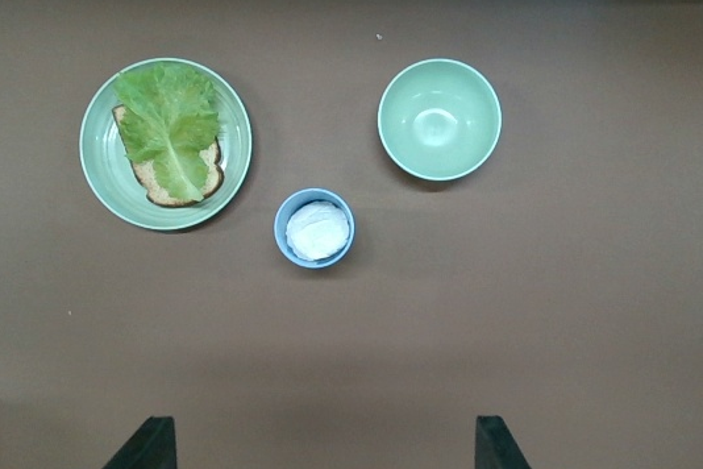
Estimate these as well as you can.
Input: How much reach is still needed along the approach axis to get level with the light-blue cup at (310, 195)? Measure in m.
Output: Roughly 0.380 metres ahead of the tips.
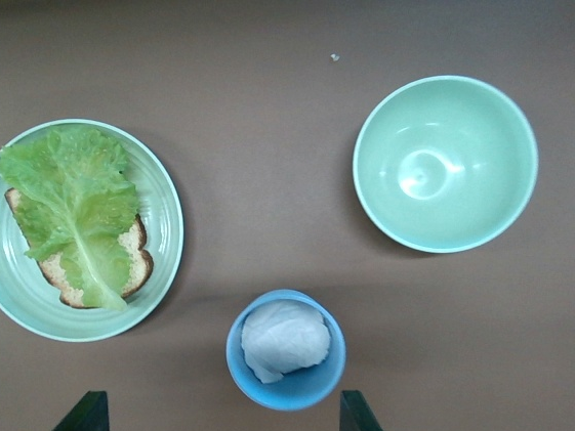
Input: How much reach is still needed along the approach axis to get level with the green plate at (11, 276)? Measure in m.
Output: Roughly 0.208 metres ahead of the tips.
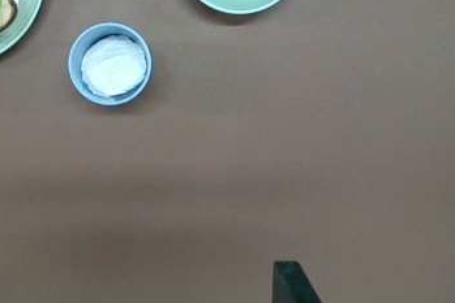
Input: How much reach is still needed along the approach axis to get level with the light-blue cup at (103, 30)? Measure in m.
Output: Roughly 0.362 metres ahead of the tips.
